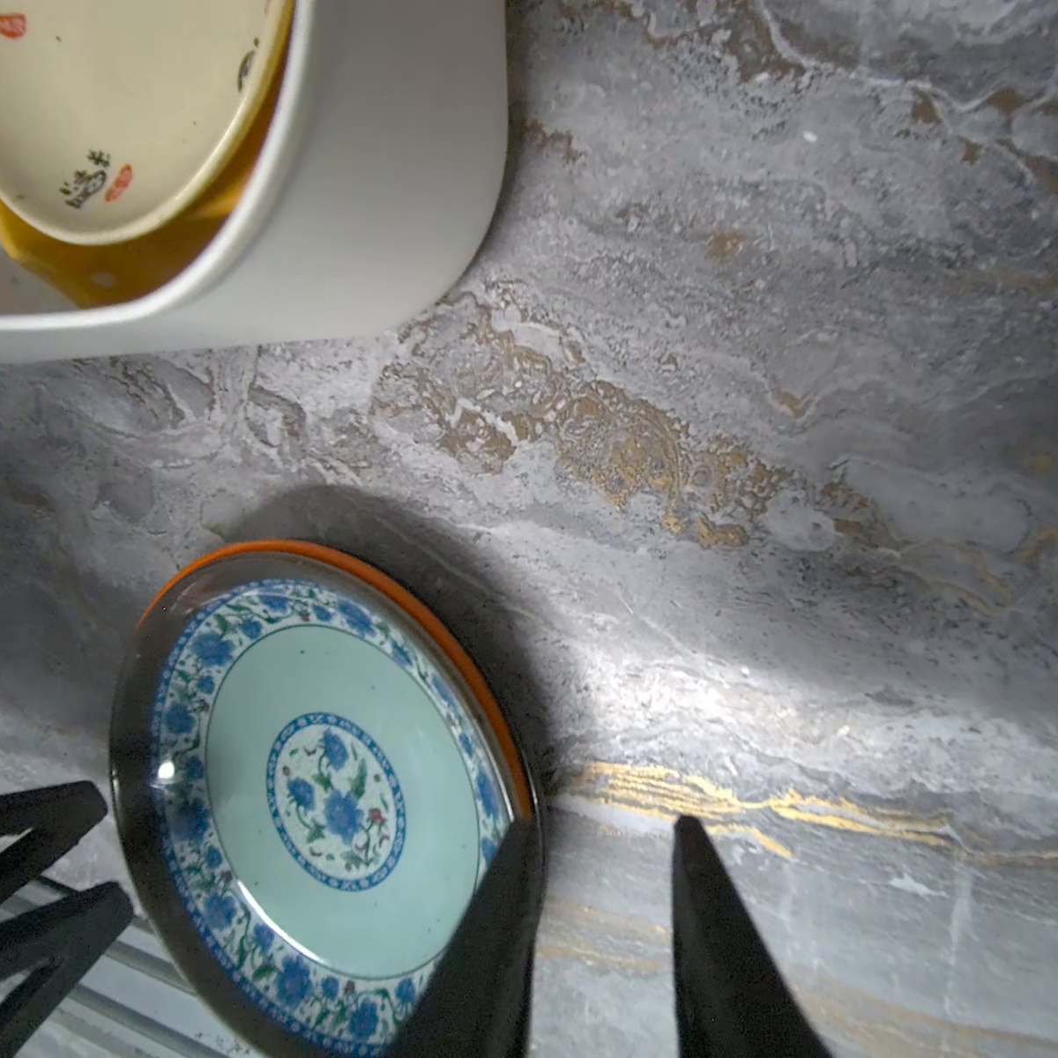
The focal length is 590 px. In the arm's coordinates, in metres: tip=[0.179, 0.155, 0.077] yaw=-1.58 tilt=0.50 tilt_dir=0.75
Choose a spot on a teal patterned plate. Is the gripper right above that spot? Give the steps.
Teal patterned plate: pixel (308, 765)
Going straight down, the gripper lands at: (689, 686)
Offset right in the image ~ -0.125 m
Offset up in the image ~ -0.039 m
Image right, in the arm's axes = (cos(yaw), sin(yaw)) = (cos(-1.58), sin(-1.58)) = (-0.009, -1.000)
Image up, in the arm's axes = (-sin(yaw), cos(yaw)) = (1.000, -0.009)
Move = offset right * image right + offset up * image up = -0.125 * (-0.009, -1.000) + (-0.039) * (1.000, -0.009) = (-0.038, 0.125) m
Target = tip + move = (0.179, 0.155) + (-0.038, 0.125) = (0.141, 0.280) m
Distance to move = sqrt((-0.038)**2 + 0.125**2) = 0.131 m
Lined up (within 0.02 m)? 0.131 >= 0.02, so no
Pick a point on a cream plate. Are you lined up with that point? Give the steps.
Cream plate: pixel (101, 97)
Going straight down, the gripper lands at: (689, 686)
Offset right in the image ~ -0.186 m
Offset up in the image ~ 0.163 m
Image right, in the arm's axes = (cos(yaw), sin(yaw)) = (cos(-1.58), sin(-1.58)) = (-0.009, -1.000)
Image up, in the arm's axes = (-sin(yaw), cos(yaw)) = (1.000, -0.009)
Move = offset right * image right + offset up * image up = -0.186 * (-0.009, -1.000) + 0.163 * (1.000, -0.009) = (0.165, 0.185) m
Target = tip + move = (0.179, 0.155) + (0.165, 0.185) = (0.344, 0.340) m
Distance to move = sqrt(0.165**2 + 0.185**2) = 0.248 m
Lined up (within 0.02 m)? 0.248 >= 0.02, so no
